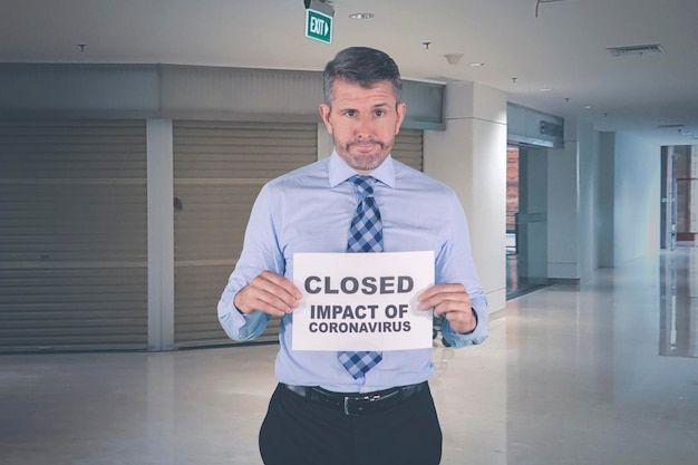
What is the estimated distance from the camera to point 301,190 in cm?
187

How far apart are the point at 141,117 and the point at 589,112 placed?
807 centimetres

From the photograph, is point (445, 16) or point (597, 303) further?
point (597, 303)

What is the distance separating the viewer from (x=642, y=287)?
45.4ft

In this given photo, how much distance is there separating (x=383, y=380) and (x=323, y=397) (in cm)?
13

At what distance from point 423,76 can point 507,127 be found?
2817 mm

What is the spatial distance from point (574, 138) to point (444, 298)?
1325 centimetres

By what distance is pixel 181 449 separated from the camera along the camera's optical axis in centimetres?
477

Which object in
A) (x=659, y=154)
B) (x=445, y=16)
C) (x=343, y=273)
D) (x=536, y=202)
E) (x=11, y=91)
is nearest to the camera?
(x=343, y=273)

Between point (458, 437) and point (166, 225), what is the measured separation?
413 cm

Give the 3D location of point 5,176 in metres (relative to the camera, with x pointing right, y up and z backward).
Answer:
(-3.29, 0.53, -8.03)

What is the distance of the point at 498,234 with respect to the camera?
34.6 feet

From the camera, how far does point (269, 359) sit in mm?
7746

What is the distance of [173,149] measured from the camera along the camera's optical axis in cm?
817

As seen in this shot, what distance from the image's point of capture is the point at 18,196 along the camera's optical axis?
8.05 meters

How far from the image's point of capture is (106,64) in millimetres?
7957

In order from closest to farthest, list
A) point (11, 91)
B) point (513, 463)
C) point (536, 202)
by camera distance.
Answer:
point (513, 463) < point (11, 91) < point (536, 202)

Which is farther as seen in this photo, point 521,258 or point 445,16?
point 521,258

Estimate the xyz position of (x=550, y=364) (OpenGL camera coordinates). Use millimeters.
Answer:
(1776, -1161, -7410)

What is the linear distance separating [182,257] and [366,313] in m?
6.70

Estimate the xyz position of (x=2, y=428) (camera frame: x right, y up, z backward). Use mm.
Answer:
(-2171, -1231, -5266)

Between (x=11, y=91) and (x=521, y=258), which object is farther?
(x=521, y=258)

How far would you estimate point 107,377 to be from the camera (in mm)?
6863
